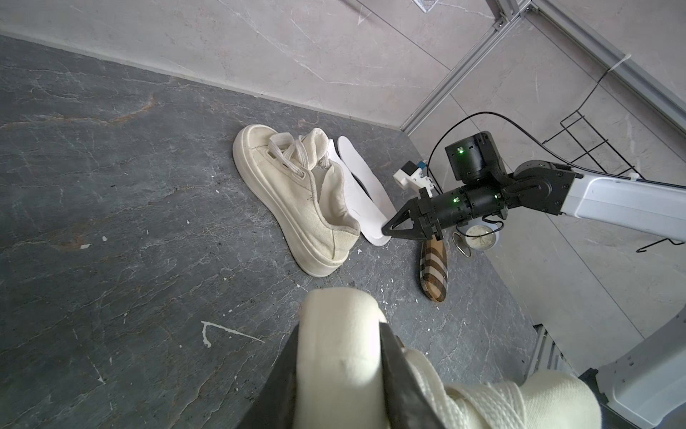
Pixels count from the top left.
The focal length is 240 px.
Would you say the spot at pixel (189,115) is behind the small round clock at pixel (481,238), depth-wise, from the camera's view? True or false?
false
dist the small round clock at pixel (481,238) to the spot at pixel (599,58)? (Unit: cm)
approximately 47.6 cm
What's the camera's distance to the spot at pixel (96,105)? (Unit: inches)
approximately 11.8 in
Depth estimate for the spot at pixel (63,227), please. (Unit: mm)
approximately 223 mm
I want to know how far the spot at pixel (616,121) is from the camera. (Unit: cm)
approximately 56.9 cm
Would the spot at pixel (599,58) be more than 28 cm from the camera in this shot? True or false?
true
